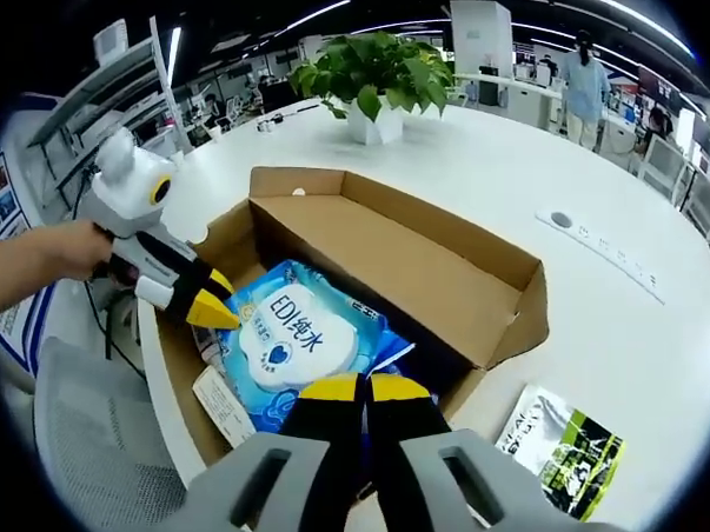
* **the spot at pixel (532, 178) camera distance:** 377 mm
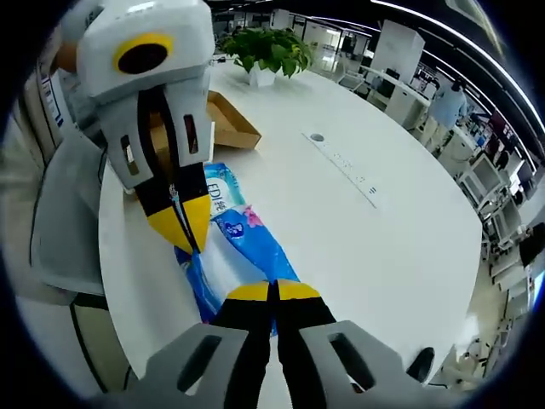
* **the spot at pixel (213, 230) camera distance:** 145 mm
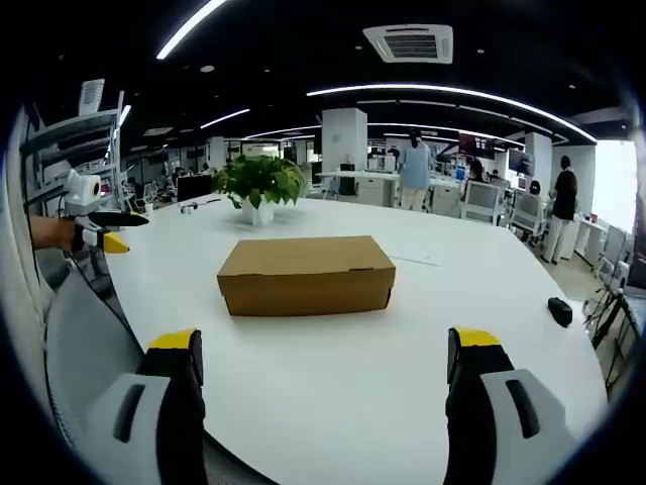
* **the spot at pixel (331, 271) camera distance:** 326 mm
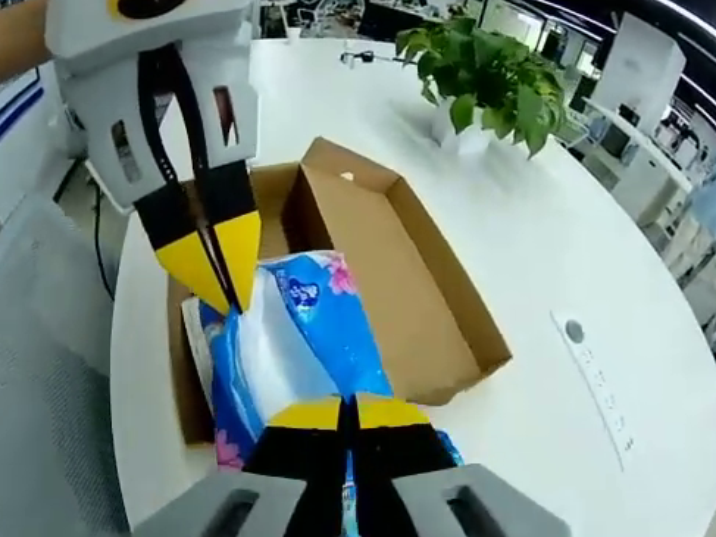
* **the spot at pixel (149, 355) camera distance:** 269 mm
